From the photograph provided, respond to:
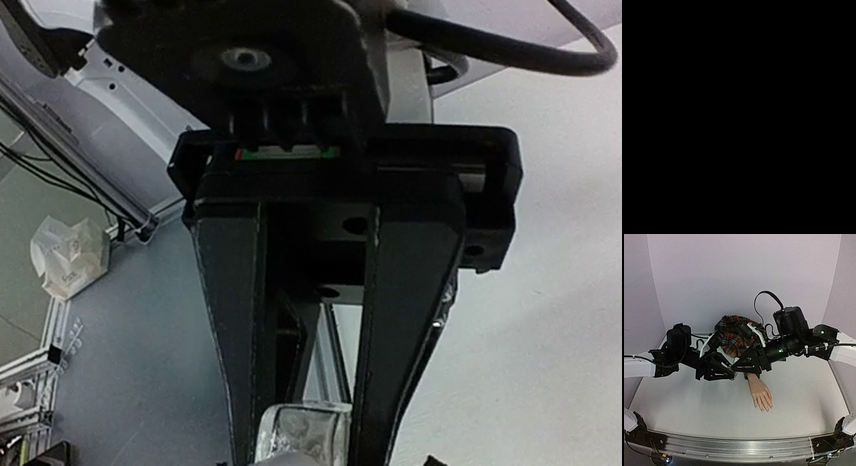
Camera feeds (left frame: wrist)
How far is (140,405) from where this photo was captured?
55.8 centimetres

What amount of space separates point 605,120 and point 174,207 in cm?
65.8

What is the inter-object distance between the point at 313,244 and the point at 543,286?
1.183ft

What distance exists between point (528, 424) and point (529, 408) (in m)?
0.015

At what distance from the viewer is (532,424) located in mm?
339

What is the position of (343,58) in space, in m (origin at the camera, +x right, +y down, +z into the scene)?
(0.005, -0.025, 0.062)

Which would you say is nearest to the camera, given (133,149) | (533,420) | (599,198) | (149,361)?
(533,420)

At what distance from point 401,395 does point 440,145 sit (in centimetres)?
6.6

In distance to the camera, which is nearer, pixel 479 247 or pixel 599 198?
pixel 479 247

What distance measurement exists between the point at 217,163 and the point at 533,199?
43.8 centimetres

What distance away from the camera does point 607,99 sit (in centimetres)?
49.0

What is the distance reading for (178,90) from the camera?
0.074m

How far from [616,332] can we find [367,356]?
364 mm

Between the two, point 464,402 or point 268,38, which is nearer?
point 268,38

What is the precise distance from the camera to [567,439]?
316 mm

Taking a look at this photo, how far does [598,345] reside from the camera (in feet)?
1.136

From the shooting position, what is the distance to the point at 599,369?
1.097 ft

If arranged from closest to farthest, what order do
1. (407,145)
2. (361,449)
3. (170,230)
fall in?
(361,449), (407,145), (170,230)

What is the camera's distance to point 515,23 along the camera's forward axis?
1.882ft

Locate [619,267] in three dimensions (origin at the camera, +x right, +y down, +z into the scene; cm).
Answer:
(29.9, 3.1, 37.6)

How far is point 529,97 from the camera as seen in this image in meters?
0.555

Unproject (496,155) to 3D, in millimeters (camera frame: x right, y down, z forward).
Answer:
(51, -22, 118)

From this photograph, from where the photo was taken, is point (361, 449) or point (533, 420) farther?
point (533, 420)
